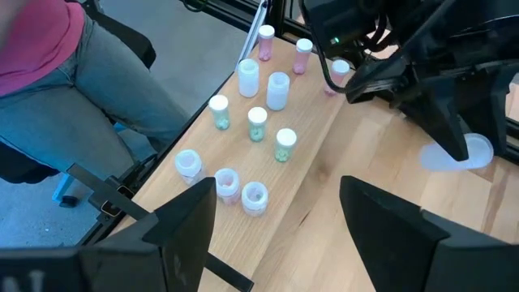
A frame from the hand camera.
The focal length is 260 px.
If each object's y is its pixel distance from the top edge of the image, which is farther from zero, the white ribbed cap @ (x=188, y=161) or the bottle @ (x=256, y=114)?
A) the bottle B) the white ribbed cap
B
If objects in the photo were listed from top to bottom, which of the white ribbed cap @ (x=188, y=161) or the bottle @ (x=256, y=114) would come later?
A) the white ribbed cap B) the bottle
A
